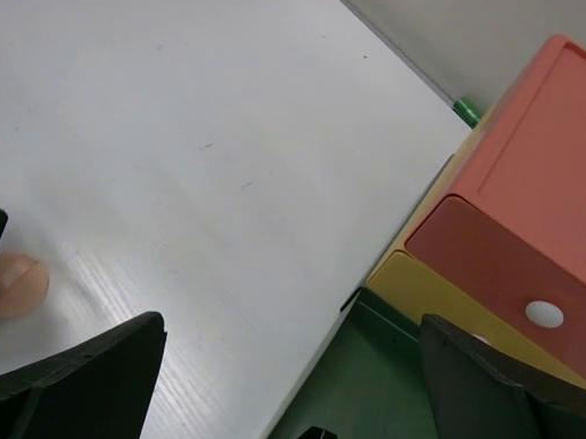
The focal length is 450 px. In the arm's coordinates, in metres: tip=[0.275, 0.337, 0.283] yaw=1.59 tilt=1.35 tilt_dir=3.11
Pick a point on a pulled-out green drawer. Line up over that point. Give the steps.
Pulled-out green drawer: at (389, 384)
Going straight down, the gripper lands at: (235, 428)
Gap right in the image ≈ 0.142 m
Gap up in the image ≈ 0.044 m
Image right, in the arm's axes = (cos(yaw), sin(yaw)) = (cos(1.59), sin(1.59)) = (-0.019, 1.000)
Image up, in the arm's axes = (-sin(yaw), cos(yaw)) = (-1.000, -0.019)
Move = gap right × image right + gap up × image up = 0.142 × (-0.019, 1.000) + 0.044 × (-1.000, -0.019) = (-0.047, 0.141) m
Target = tip + move = (0.275, 0.337) + (-0.047, 0.141) = (0.228, 0.478) m
Length of the move = √((-0.047)² + 0.141²) = 0.149 m
Lined up already (within 0.02 m)? 0.149 ≥ 0.02, so no
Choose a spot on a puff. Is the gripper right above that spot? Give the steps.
Puff: at (13, 283)
Going straight down, the gripper lands at: (235, 428)
Gap right in the image ≈ -0.197 m
Gap up in the image ≈ 0.108 m
Image right, in the arm's axes = (cos(yaw), sin(yaw)) = (cos(1.59), sin(1.59)) = (-0.019, 1.000)
Image up, in the arm's axes = (-sin(yaw), cos(yaw)) = (-1.000, -0.019)
Move = gap right × image right + gap up × image up = -0.197 × (-0.019, 1.000) + 0.108 × (-1.000, -0.019) = (-0.104, -0.199) m
Target = tip + move = (0.275, 0.337) + (-0.104, -0.199) = (0.171, 0.138) m
Length of the move = √((-0.104)² + (-0.199)²) = 0.225 m
Lined up (within 0.02 m)? 0.225 ≥ 0.02, so no
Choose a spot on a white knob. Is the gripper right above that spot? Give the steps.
White knob: at (544, 313)
Going straight down, the gripper lands at: (235, 428)
Gap right in the image ≈ 0.170 m
Gap up in the image ≈ 0.049 m
Image right, in the arm's axes = (cos(yaw), sin(yaw)) = (cos(1.59), sin(1.59)) = (-0.019, 1.000)
Image up, in the arm's axes = (-sin(yaw), cos(yaw)) = (-1.000, -0.019)
Move = gap right × image right + gap up × image up = 0.170 × (-0.019, 1.000) + 0.049 × (-1.000, -0.019) = (-0.052, 0.169) m
Target = tip + move = (0.275, 0.337) + (-0.052, 0.169) = (0.223, 0.506) m
Length of the move = √((-0.052)² + 0.169²) = 0.177 m
Lined up (within 0.02 m)? 0.177 ≥ 0.02, so no
